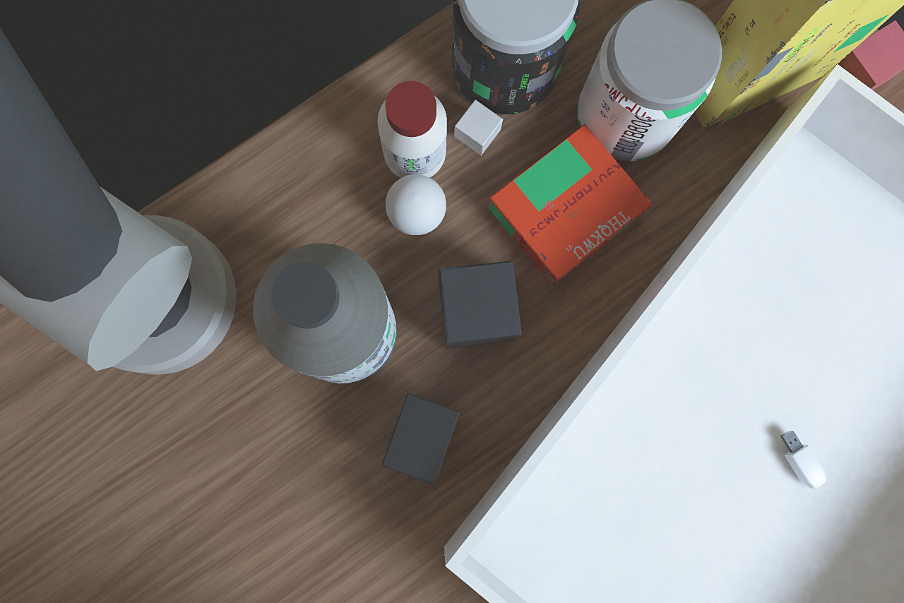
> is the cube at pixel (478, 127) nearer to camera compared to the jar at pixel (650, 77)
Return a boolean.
False
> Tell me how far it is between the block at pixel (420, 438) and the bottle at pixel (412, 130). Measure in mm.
183
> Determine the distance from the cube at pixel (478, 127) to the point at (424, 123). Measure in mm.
76
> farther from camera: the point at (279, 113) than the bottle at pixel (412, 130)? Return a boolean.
True
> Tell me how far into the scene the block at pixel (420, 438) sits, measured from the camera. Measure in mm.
521
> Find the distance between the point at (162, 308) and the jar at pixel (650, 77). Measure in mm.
298
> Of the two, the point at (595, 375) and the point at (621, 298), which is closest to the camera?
point at (595, 375)
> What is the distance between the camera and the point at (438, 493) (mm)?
564
